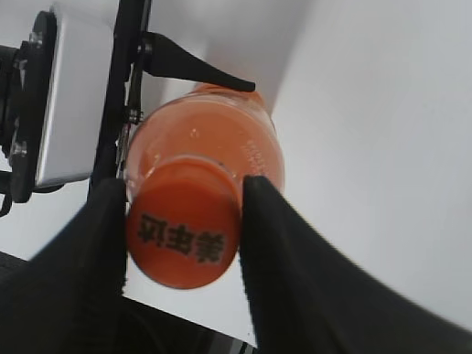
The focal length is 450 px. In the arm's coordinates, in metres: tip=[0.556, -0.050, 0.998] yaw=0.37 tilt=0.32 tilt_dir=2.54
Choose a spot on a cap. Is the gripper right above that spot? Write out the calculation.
Cap: pixel (183, 232)
Where the gripper would land: (186, 212)
Offset right in the picture: about 0.001 m
Offset up in the picture: about 0.000 m
Picture right, in the arm's axes = (cos(yaw), sin(yaw)) = (cos(0.37), sin(0.37)) = (0.932, 0.362)
Picture up, in the arm's axes = (-sin(yaw), cos(yaw)) = (-0.362, 0.932)
Move = offset right * picture right + offset up * picture up = 0.001 * (0.932, 0.362) + 0.000 * (-0.362, 0.932) = (0.001, 0.000) m
Target = tip + move = (0.556, -0.050) + (0.001, 0.000) = (0.557, -0.050) m
Distance to move = sqrt(0.001^2 + 0.000^2) = 0.001 m
Lined up (within 0.02 m)? 0.001 < 0.02, so yes
